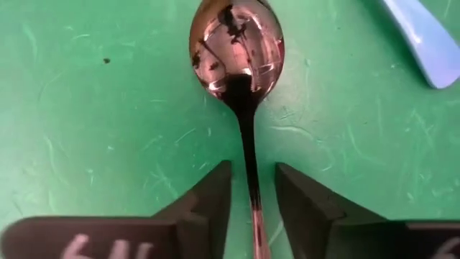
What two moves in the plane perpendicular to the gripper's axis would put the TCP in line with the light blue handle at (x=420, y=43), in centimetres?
Right: 6.6 centimetres, up: 5.6 centimetres.
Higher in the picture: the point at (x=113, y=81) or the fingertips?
The point at (x=113, y=81).
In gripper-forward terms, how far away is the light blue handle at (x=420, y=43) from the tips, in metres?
Around 0.005 metres.
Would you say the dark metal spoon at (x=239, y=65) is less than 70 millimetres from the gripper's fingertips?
Yes.
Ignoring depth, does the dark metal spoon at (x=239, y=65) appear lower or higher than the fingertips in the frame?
Higher.
